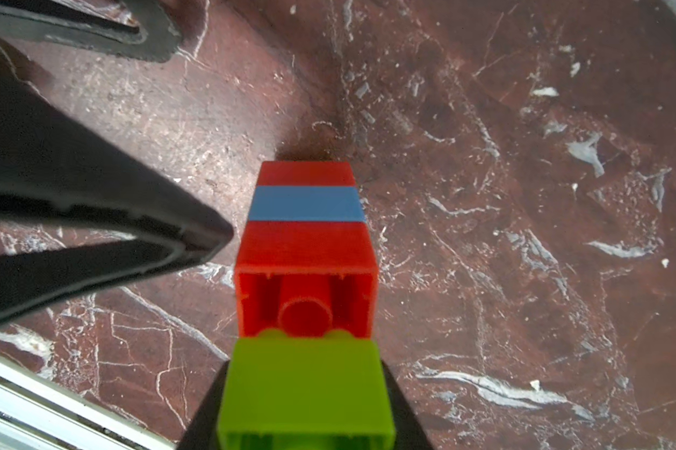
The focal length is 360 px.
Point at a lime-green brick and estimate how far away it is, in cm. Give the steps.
Location: (304, 422)
Endpoints: (218, 415), (392, 415)
Size in the image = 392 - 218 = 174 px
Actual size ≈ 3.2 cm
Depth = focal length × actual size / size in the image = 360 × 3.2 / 174 = 6.6 cm
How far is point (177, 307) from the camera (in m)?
0.212
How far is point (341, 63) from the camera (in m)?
0.160
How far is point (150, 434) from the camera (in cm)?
25.3
